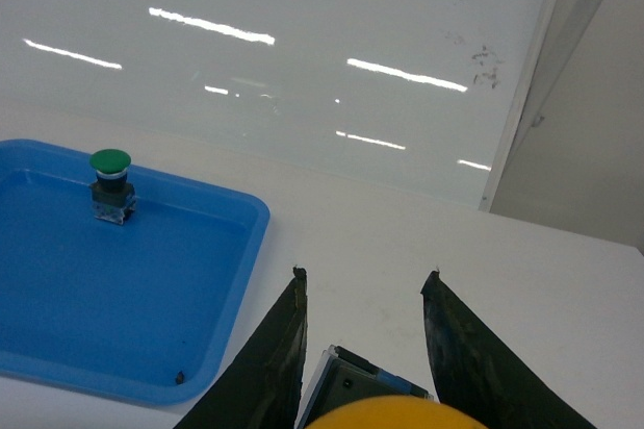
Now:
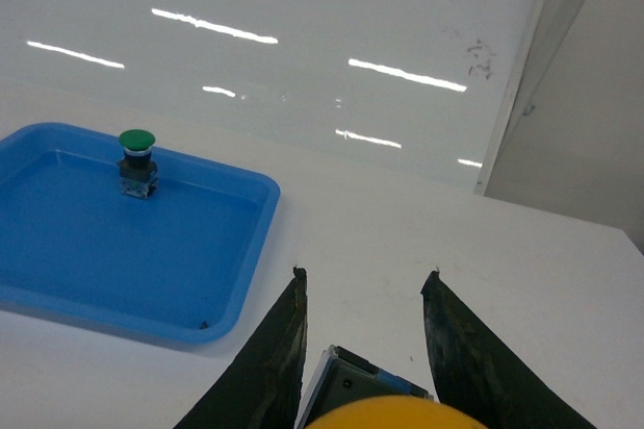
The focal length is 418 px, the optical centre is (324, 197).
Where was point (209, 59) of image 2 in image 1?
[196, 68]
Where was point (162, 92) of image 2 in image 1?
[146, 102]
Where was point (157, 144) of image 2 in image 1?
[135, 162]
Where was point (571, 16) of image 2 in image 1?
[585, 21]
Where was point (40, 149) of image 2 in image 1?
[7, 169]
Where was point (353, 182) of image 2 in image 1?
[350, 200]
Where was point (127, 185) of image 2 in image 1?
[101, 210]
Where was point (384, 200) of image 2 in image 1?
[383, 219]
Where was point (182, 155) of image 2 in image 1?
[163, 175]
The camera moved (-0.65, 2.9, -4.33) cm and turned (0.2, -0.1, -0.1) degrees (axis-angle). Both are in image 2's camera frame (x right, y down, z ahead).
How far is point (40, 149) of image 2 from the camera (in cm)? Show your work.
In image 1: (7, 169)
Lens distortion: small
Without the rotation = (7, 169) rotated by (-0.2, 0.1, 0.1) degrees = (8, 170)
Shift in x = 8 - 40 = -32 px
Pixels from centre = 8 - 324 = -316 px
Depth = (focal length * move right - pixels from centre * move ahead) / shift = (418 * (-0.65) - (-316) * (-4.33)) / (-32) = (-271.7 - 1368.28) / (-32) = -1639.98 / (-32) = 51.2 cm
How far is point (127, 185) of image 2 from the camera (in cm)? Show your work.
In image 1: (101, 210)
Lens distortion: small
Without the rotation = (101, 210) rotated by (-0.2, 0.1, 0.1) degrees = (102, 211)
Shift in y = 211 - 185 = 26 px
Pixels from centre = 211 - 197 = 14 px
Depth = (focal length * move down - pixels from centre * move ahead) / shift = (418 * 2.9 - 14 * (-4.33)) / 26 = (1212.2 - (-60.62)) / 26 = 1272.82 / 26 = 49.0 cm
